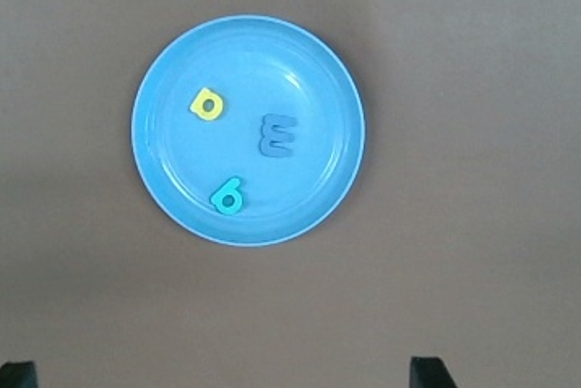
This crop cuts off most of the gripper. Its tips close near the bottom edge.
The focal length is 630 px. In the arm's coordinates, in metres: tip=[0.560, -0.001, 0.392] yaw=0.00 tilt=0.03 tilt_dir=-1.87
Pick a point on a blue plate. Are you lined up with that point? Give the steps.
Blue plate: at (249, 125)
Spot straight below the gripper: (259, 151)
Offset right in the image ≈ -0.009 m
Offset up in the image ≈ 0.022 m
Image right, in the arm's axes = (cos(yaw), sin(yaw)) = (cos(0.00), sin(0.00)) = (1.000, 0.000)
Image up, in the arm's axes = (-sin(yaw), cos(yaw)) = (0.000, 1.000)
Move = offset right × image right + offset up × image up = -0.009 × (1.000, 0.000) + 0.022 × (0.000, 1.000) = (-0.009, 0.022) m
New position = tip + move = (0.560, -0.001) + (-0.009, 0.022) = (0.551, 0.021) m
Length of the move = √((-0.009)² + 0.022²) = 0.024 m
Lined up (within 0.02 m)? 0.024 ≥ 0.02, so no
